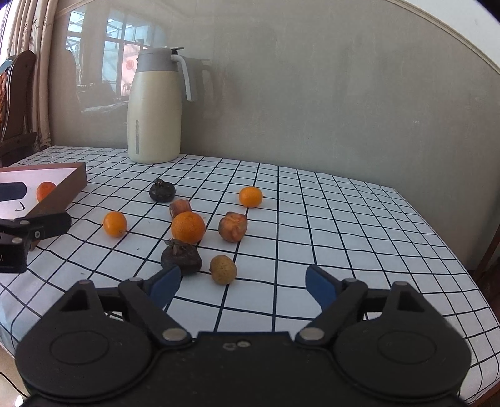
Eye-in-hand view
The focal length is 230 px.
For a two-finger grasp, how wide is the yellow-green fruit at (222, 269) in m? 0.026
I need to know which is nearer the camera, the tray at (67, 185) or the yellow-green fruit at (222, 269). yellow-green fruit
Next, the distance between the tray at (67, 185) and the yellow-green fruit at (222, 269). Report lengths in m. 0.300
